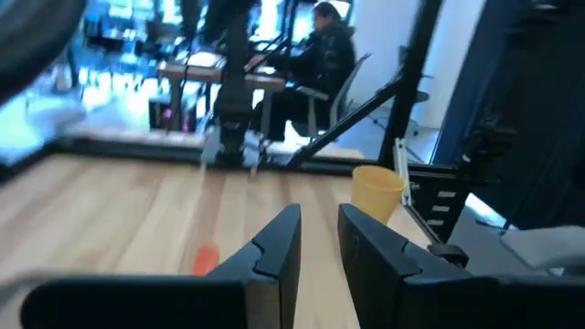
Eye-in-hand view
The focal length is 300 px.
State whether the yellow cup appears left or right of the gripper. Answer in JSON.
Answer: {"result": "right"}
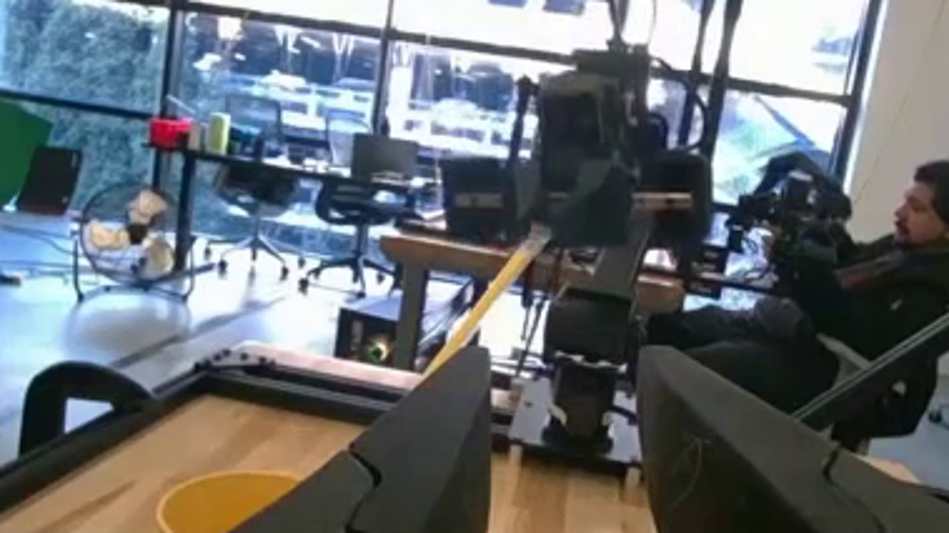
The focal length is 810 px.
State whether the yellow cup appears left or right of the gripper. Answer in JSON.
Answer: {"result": "left"}
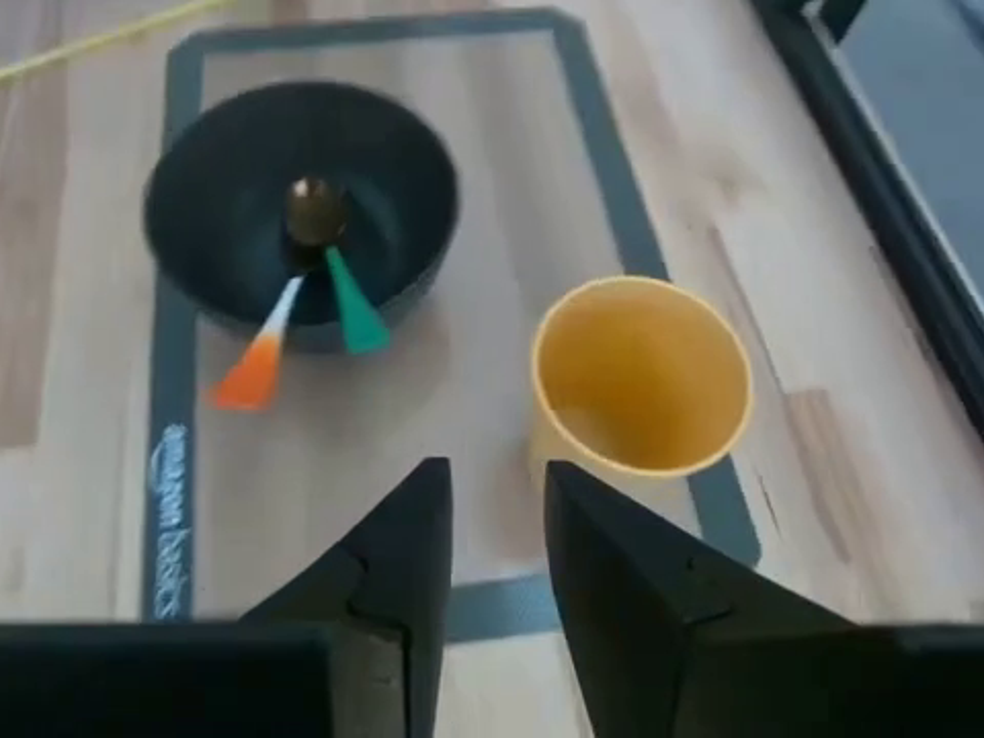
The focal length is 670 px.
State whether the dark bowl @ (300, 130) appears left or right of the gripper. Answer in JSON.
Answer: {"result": "left"}
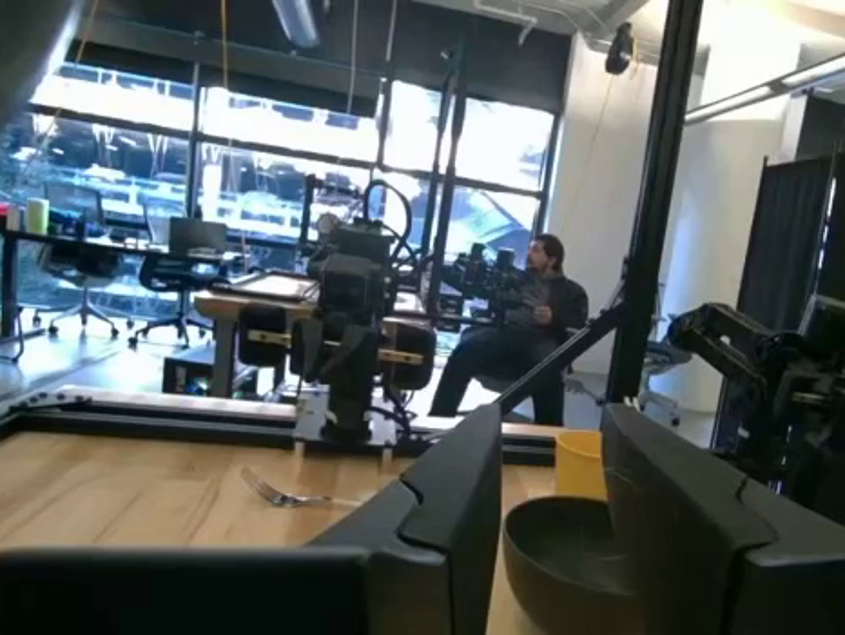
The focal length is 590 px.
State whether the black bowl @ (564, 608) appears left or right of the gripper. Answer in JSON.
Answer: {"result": "right"}
